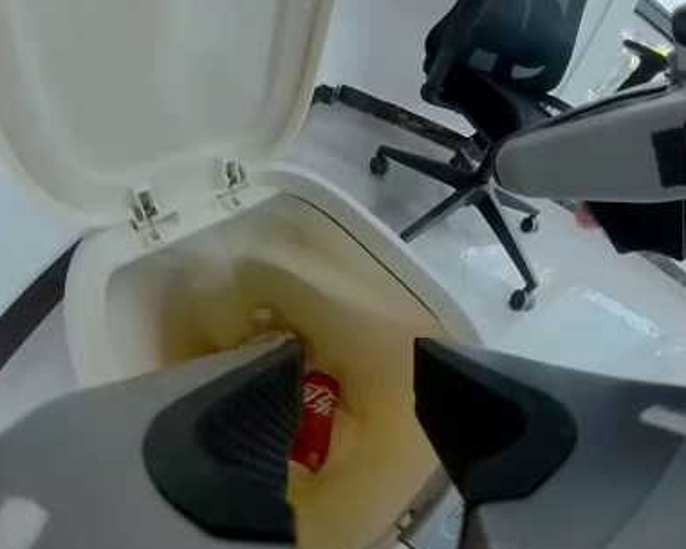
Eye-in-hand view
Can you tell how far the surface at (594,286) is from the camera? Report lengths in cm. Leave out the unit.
78.6
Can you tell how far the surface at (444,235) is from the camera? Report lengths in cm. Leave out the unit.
79.8
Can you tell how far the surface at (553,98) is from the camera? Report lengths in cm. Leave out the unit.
57.2
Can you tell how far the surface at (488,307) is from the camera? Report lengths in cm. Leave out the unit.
69.5
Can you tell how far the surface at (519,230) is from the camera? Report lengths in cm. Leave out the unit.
86.4
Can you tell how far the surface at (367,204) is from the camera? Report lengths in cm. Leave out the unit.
79.4
